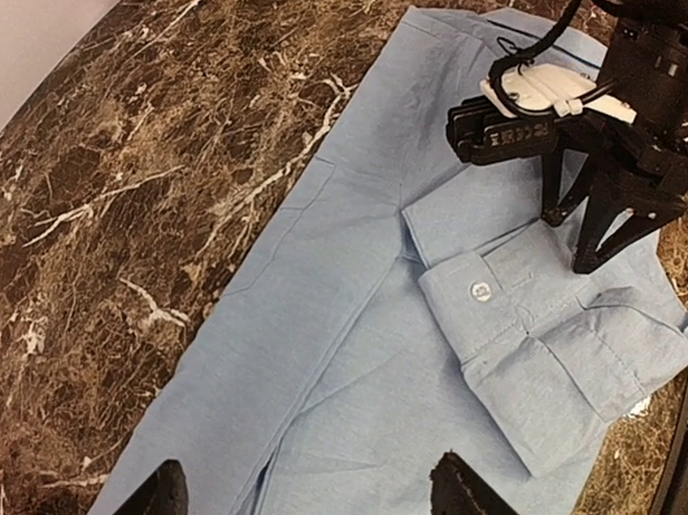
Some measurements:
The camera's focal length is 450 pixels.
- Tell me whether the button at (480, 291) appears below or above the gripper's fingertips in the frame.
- Above.
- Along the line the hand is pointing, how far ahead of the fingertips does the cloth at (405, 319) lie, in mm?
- 158 millimeters.
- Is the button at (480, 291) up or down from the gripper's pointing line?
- Down.
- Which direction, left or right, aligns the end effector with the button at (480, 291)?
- Right.
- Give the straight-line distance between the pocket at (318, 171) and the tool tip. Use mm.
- 255 millimeters.
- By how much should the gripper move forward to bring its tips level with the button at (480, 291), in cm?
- 15.5 centimeters.
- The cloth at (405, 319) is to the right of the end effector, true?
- Yes.
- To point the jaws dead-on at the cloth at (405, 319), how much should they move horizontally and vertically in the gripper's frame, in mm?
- Right 60 millimeters, down 61 millimeters.
